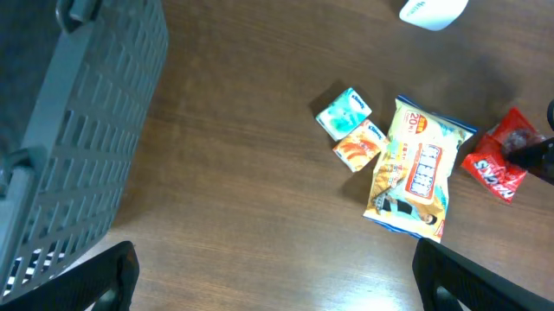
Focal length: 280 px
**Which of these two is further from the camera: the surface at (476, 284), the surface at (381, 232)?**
surface at (381, 232)

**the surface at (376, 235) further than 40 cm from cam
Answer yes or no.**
Yes

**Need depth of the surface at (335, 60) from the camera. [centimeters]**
48.3

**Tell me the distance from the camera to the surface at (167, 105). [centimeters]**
44.0

